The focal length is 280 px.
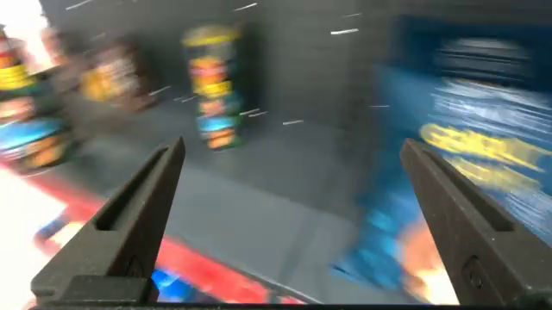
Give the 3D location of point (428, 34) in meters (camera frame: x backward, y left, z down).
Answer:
(-0.344, -0.188, -0.149)

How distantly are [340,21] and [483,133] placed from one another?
0.841 ft

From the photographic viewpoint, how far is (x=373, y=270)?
31.9 centimetres

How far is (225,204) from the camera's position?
0.421 m

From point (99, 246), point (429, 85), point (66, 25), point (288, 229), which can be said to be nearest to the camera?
point (99, 246)

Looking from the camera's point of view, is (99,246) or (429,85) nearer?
(99,246)

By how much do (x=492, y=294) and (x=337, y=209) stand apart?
1.137 feet

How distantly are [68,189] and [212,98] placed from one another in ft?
0.928

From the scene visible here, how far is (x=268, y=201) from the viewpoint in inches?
16.69

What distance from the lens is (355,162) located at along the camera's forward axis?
1.628ft

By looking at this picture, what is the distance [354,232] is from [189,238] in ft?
0.727

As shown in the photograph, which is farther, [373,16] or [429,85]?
[373,16]

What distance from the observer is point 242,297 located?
338 mm

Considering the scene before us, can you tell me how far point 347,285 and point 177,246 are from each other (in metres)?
0.218

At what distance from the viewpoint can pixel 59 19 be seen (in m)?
0.695

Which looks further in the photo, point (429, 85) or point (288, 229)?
point (288, 229)

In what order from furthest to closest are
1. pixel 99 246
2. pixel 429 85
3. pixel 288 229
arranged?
1. pixel 288 229
2. pixel 429 85
3. pixel 99 246

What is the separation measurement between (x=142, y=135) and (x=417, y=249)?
1.726 ft

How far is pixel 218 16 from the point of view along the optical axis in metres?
0.496

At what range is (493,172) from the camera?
10.20 inches

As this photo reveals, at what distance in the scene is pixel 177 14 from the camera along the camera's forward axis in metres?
0.533

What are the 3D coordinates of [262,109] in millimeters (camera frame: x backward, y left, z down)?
(-572, 26, -92)

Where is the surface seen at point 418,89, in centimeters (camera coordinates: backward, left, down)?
(-27.9, -14.3, -6.6)
